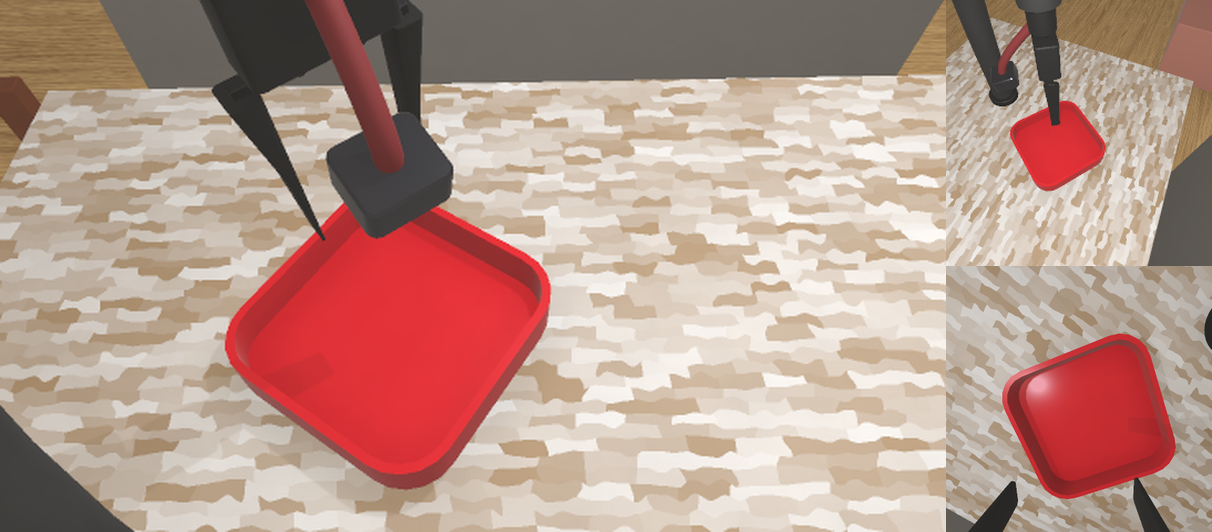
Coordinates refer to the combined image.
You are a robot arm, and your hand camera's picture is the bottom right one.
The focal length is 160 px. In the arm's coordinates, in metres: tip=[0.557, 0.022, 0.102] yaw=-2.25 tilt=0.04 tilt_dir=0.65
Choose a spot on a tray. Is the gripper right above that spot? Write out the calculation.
Tray: pixel (1091, 417)
Going straight down, the gripper lands at: (1088, 418)
Offset right in the image ≈ 0.006 m
Offset up in the image ≈ 0.002 m
Image right, in the arm's axes = (cos(yaw), sin(yaw)) = (cos(-2.25), sin(-2.25)) = (-0.628, -0.778)
Image up, in the arm's axes = (-sin(yaw), cos(yaw)) = (0.778, -0.628)
Move = offset right * image right + offset up * image up = 0.006 * (-0.628, -0.778) + 0.002 * (0.778, -0.628) = (-0.002, -0.006) m
Goal = tip + move = (0.557, 0.022) + (-0.002, -0.006) = (0.555, 0.016) m
Distance to move = sqrt((-0.002)^2 + (-0.006)^2) = 0.006 m
Lined up (within 0.02 m)? 0.006 < 0.02, so yes
